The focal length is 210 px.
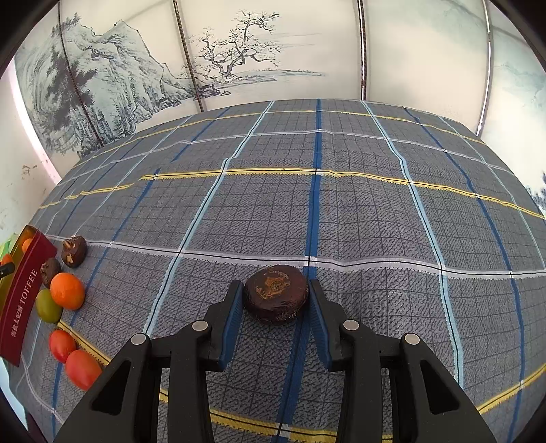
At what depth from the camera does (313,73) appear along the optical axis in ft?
1.47

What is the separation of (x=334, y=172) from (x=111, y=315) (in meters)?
0.25

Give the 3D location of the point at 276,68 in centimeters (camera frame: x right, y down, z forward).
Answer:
(0.9, -44.8, 45.0)

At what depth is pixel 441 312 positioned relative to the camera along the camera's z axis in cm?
9.9

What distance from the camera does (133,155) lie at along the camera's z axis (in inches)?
13.73

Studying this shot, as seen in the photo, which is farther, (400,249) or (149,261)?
(149,261)

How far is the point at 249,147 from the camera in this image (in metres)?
0.27

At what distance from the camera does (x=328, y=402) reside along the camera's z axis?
81 millimetres

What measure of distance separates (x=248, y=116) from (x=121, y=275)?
0.35 meters

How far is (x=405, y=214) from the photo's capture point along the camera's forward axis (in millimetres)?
159

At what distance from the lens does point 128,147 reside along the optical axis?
402mm

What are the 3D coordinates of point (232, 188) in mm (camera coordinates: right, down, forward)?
(-42, -43, 209)

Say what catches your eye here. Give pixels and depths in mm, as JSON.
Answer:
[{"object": "ink landscape", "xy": [137, 78], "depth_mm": 442}]

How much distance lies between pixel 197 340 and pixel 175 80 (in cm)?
71.5

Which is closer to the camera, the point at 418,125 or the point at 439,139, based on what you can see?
the point at 439,139

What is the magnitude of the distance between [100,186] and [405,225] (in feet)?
1.53

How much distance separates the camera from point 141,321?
12.4 centimetres

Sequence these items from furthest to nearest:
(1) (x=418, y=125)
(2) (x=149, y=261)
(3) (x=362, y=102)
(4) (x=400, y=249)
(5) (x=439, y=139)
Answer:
1. (3) (x=362, y=102)
2. (1) (x=418, y=125)
3. (5) (x=439, y=139)
4. (2) (x=149, y=261)
5. (4) (x=400, y=249)
